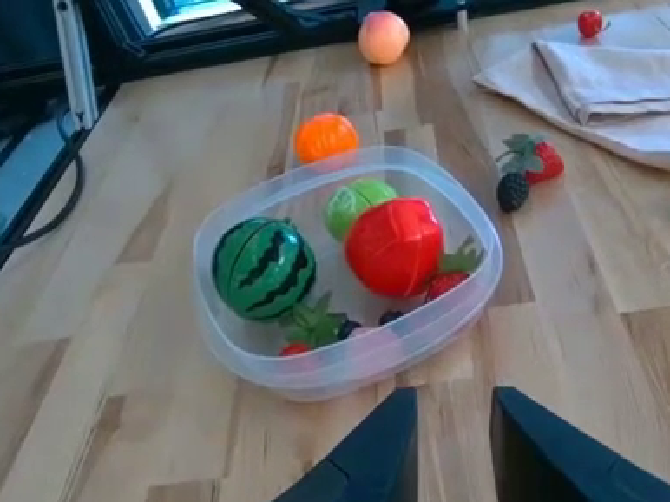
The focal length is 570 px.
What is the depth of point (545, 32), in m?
0.585
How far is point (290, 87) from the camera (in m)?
0.584
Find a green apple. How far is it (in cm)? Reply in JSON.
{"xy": [358, 205], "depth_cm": 34.9}
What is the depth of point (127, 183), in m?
0.495
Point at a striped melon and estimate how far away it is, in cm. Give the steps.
Pixel: (264, 264)
Opposite edges: (226, 305), (299, 232)
Apparent span = √((299 - 226)² + (305 - 232)²) = 103 px
Physical span ≈ 5.6 cm
Depth = focal length × physical span / apparent span = 570 × 5.6 / 103 = 31.0 cm
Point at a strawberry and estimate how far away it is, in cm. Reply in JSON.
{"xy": [544, 160], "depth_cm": 39.4}
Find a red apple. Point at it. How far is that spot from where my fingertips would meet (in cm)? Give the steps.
Where the fingertips would meet: pixel (464, 412), depth ≈ 10.9 cm
Red apple: pixel (394, 247), depth ≈ 30.5 cm
Forward = object depth - fingertip depth = 30.5 - 10.9 = 19.6 cm
Right of the fingertips ≈ -1.9 cm
Down from the fingertips ≈ -5.6 cm
Total distance = √(forward² + right² + down²) = √(19.6² + (-1.9)² + (-5.6)²) = 20.5 cm
